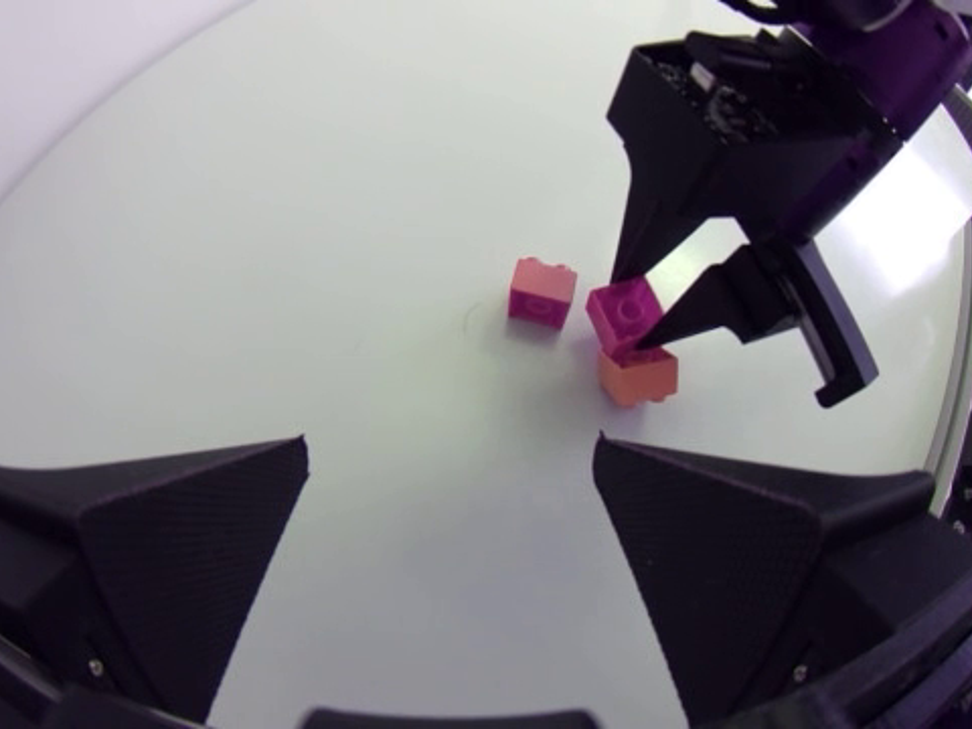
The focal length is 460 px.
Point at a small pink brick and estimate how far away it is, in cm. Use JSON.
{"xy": [541, 290], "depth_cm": 22.4}
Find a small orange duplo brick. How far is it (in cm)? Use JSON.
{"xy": [640, 377], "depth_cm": 20.0}
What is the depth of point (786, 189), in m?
0.10
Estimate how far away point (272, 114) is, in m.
0.35
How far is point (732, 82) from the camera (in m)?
0.09
